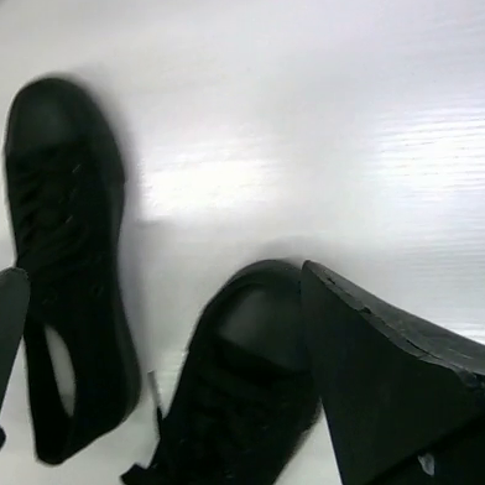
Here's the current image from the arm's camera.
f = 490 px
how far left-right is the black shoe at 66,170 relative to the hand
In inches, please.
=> 2.8 left
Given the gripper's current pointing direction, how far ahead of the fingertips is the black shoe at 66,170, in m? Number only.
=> 0.153
